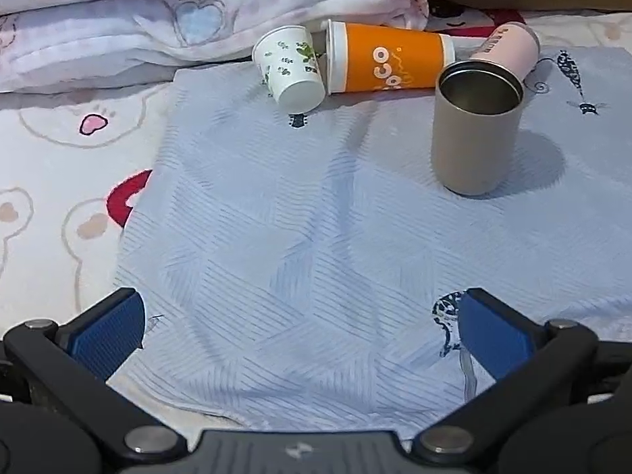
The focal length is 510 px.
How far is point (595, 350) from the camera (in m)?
0.083
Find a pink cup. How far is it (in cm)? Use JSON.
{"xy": [512, 46], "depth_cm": 49.7}
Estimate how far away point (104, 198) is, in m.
0.521
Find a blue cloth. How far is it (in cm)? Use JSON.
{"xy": [302, 257], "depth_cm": 41.9}
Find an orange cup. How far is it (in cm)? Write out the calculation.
Pixel: (366, 56)
Edges: (390, 28), (390, 89)
Span in pixels = 89 - 28 = 61 px
Actual span: about 6.6 cm
Distance = focal length * actual span / span in pixels = 510 * 6.6 / 61 = 55.2 cm
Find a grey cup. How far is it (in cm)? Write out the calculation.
Pixel: (479, 98)
Edges: (472, 196), (482, 60)
Span in pixels = sqrt((482 - 472)^2 + (196 - 60)^2) = 136 px
Actual span: about 12.0 cm
Distance = focal length * actual span / span in pixels = 510 * 12.0 / 136 = 45.0 cm
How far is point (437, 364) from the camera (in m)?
0.343
